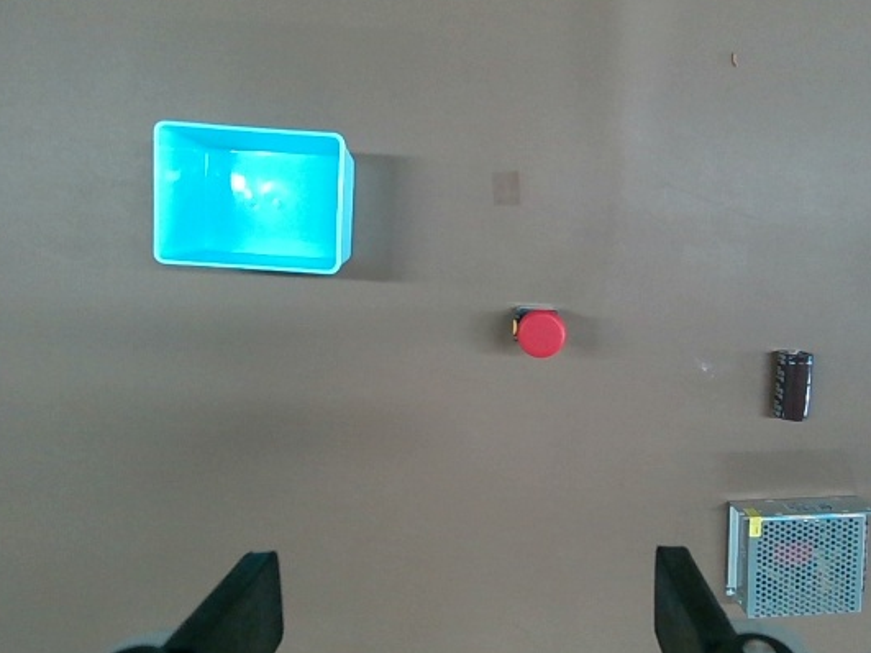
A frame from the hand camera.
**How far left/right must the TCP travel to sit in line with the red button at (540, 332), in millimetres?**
Best guess: 32 millimetres to the right.

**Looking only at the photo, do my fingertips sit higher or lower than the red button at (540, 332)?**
In the photo, the fingertips appear lower than the red button at (540, 332).

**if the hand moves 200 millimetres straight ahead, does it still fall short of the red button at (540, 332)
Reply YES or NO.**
YES

